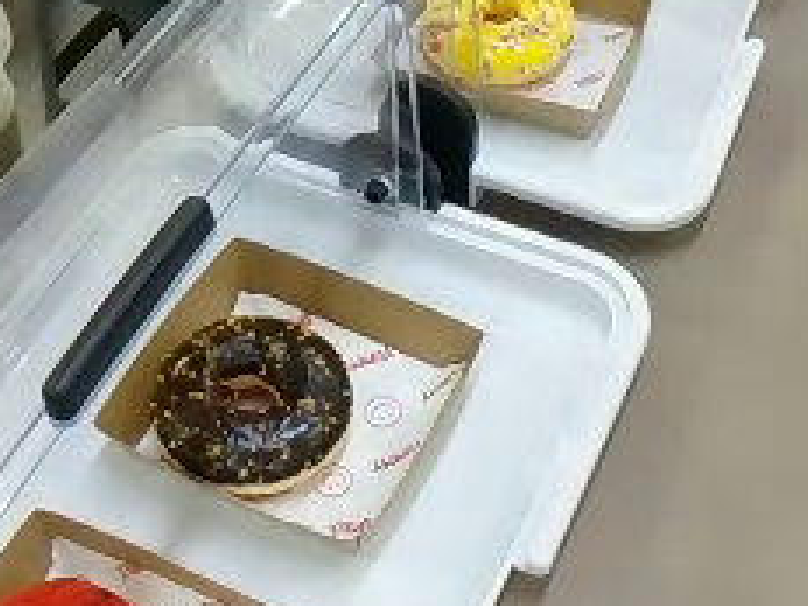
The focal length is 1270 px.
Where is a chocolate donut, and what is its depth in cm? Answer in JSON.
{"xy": [253, 397], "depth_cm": 57.9}
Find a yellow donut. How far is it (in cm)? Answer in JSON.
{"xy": [494, 29], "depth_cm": 75.0}
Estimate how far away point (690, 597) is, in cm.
54.8
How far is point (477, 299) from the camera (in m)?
0.65
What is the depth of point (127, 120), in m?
0.49
